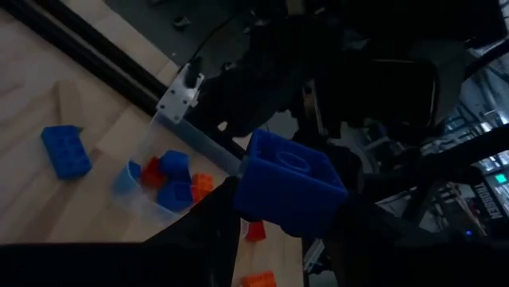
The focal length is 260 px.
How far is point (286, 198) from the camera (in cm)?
8.2
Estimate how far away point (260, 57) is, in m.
0.162
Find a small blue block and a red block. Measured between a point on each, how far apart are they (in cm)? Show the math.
Small blue block: pixel (173, 195), depth ≈ 36.6 cm
Red block: pixel (153, 176), depth ≈ 37.9 cm
Difference in the image plane ≈ 4.3 cm
Depth difference = 37.9 - 36.6 = 1.3 cm
Total distance = √(difference in the image plane² + depth difference²) = √(4.3² + 1.3²) = 4.5 cm
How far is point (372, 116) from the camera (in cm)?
18.2
